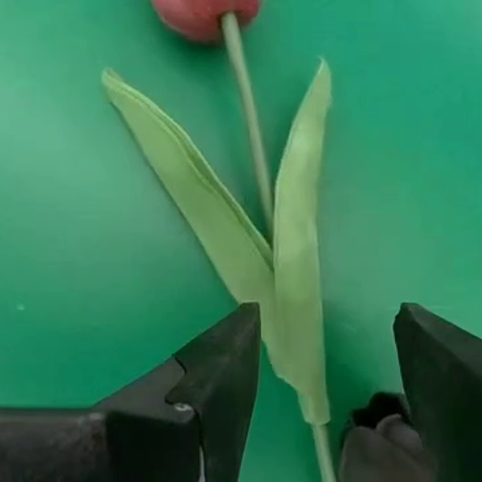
To get my fingers lined up with the green stem at column 228, row 20, which way and how far do I move sideways? Roughly is fine. Don't use digits.
Two centimetres to the left

Tell me whether the jaws would still fall short of the green stem at column 228, row 20 once pushed 2.2 centimetres along their axis.
Yep

